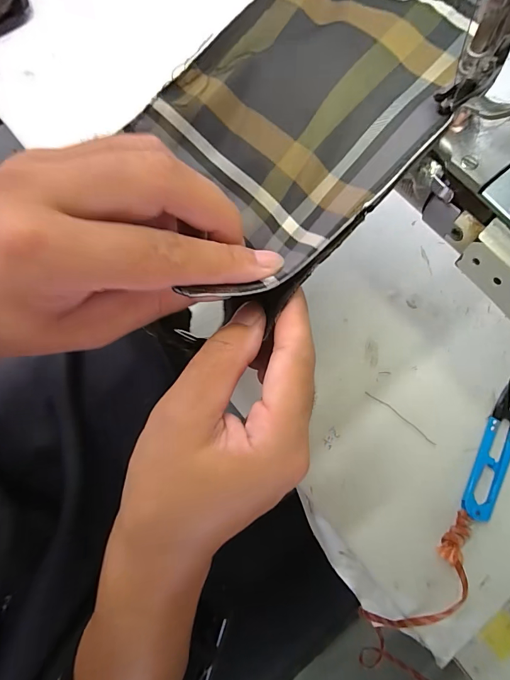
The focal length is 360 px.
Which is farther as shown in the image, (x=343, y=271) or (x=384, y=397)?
(x=343, y=271)

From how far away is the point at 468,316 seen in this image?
27.0cm

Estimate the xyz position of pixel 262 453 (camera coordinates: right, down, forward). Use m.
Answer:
(0.004, 0.046, 0.142)

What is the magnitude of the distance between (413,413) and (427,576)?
10.3 cm

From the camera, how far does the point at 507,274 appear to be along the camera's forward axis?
0.495 ft

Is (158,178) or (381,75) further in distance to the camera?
(381,75)

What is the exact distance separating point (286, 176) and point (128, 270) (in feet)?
0.29

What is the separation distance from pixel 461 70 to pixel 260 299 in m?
0.12

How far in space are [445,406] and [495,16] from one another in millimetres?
208

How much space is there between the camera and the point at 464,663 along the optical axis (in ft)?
0.70

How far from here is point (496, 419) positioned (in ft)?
0.78

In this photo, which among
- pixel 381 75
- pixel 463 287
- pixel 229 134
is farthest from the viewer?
pixel 463 287

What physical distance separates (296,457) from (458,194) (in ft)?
0.43

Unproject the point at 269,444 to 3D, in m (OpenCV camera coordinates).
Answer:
(0.006, 0.042, 0.143)

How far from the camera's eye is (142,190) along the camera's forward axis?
0.14 metres

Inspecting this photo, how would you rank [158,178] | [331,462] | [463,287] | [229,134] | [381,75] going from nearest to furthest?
[158,178] → [381,75] → [229,134] → [331,462] → [463,287]

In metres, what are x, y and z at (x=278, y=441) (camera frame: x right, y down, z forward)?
(0.010, 0.041, 0.143)

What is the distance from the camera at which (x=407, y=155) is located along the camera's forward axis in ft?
0.50

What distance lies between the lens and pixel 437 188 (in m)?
0.16

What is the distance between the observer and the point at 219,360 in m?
0.16

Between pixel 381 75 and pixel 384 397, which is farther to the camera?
pixel 384 397

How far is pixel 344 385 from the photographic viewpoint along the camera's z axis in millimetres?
260

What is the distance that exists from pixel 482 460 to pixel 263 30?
0.28 meters
